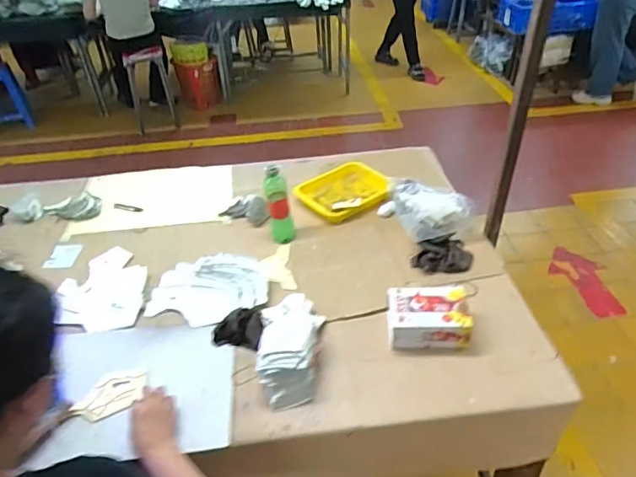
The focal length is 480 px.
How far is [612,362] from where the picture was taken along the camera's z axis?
5.557 ft

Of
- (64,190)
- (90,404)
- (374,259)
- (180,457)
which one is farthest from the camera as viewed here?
(64,190)

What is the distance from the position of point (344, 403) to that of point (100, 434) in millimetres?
416

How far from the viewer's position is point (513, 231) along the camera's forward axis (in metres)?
2.208

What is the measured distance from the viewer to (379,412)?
868 millimetres

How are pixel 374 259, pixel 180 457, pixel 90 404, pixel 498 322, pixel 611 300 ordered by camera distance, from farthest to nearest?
pixel 611 300 → pixel 374 259 → pixel 498 322 → pixel 90 404 → pixel 180 457

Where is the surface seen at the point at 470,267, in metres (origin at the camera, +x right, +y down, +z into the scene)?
(0.345, 0.066, 1.096)

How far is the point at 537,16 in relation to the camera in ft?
2.882

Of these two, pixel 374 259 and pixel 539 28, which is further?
pixel 374 259

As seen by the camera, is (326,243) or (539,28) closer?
(539,28)

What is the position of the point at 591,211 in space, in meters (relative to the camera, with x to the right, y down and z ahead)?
(1.339, -0.134, 2.366)

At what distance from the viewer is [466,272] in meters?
1.089

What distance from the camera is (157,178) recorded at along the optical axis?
141.7 cm

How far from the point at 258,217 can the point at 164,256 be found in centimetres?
25.0

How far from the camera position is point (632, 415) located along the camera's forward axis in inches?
58.50

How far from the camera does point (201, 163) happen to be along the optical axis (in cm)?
265.5

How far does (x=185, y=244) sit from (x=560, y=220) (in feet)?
5.536

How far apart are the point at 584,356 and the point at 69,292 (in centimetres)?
166.9

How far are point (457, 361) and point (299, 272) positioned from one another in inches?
15.37

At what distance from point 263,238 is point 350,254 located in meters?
0.227

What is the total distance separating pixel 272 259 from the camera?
110.9cm

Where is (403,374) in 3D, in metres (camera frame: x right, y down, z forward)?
(0.160, 0.254, 0.903)

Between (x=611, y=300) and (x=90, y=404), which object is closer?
(x=90, y=404)
